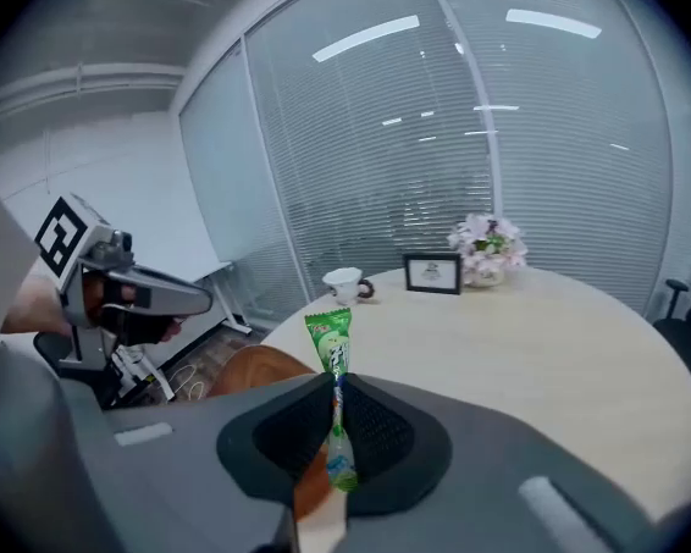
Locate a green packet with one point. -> 332,343
